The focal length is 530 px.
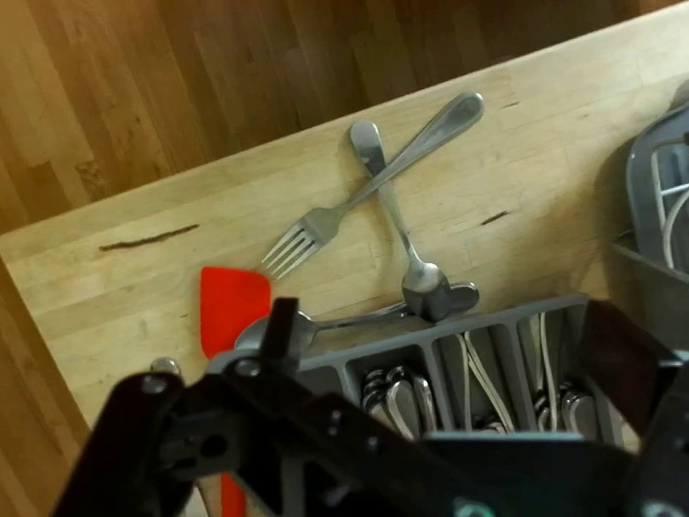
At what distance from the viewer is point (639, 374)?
129 mm

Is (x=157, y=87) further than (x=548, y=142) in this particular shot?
Yes

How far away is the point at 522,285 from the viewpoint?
41.1 centimetres

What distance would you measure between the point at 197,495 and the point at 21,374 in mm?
1265

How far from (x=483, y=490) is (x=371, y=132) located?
330mm

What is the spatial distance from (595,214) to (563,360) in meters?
0.11

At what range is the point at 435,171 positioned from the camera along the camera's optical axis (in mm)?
390

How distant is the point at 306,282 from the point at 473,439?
1.061ft

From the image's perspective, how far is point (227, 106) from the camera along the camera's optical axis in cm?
126.2

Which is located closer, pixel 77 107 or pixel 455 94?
pixel 455 94

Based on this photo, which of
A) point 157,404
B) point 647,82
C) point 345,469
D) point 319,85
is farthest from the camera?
point 319,85

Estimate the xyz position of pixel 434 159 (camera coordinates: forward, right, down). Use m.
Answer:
(0.388, 0.066, -0.073)

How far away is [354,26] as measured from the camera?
1.21 metres

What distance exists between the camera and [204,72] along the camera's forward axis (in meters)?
1.25

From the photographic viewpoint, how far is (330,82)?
1240 mm

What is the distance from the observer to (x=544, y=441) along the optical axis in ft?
0.32

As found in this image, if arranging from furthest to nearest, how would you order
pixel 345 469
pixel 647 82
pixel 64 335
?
pixel 64 335, pixel 647 82, pixel 345 469

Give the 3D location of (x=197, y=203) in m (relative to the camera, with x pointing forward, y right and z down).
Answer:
(0.401, -0.113, -0.042)

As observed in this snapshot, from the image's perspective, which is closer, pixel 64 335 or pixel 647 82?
pixel 647 82

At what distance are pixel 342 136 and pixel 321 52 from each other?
92.6cm

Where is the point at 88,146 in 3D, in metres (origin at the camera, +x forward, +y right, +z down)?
(1.299, -0.634, -0.276)

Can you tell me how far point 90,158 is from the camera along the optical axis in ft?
4.29

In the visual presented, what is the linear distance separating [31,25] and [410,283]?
1275mm
